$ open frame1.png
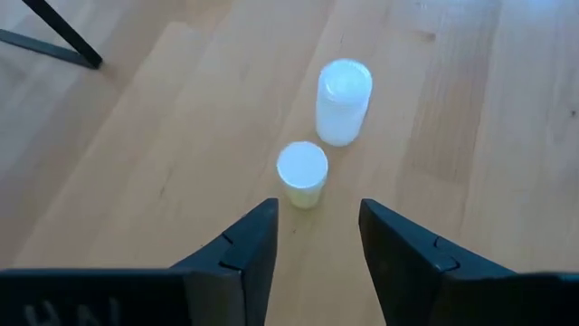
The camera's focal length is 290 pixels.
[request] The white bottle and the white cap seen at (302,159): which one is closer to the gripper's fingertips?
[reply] The white cap
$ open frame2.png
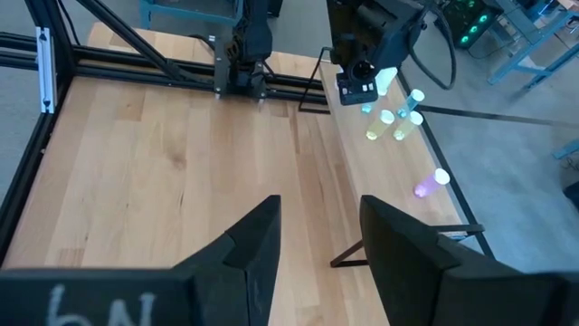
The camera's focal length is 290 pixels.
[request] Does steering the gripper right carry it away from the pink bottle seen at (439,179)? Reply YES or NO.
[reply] NO
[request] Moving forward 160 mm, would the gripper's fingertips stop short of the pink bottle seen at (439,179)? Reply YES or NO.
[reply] YES
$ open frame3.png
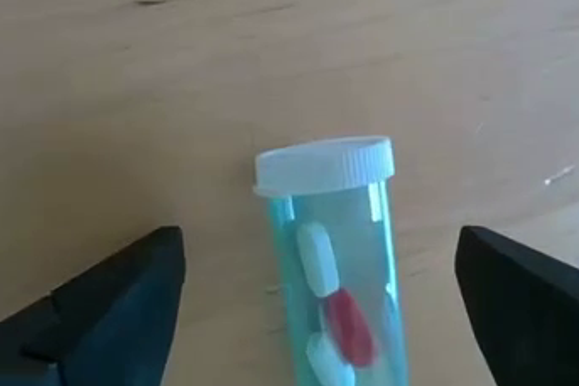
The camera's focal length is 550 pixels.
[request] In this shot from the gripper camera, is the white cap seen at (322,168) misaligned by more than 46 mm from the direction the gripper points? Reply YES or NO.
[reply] NO
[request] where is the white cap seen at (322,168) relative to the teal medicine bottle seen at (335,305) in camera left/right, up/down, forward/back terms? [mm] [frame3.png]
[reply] 3 mm to the left, 28 mm up and 7 mm back
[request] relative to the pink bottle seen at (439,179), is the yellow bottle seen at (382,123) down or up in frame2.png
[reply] Up
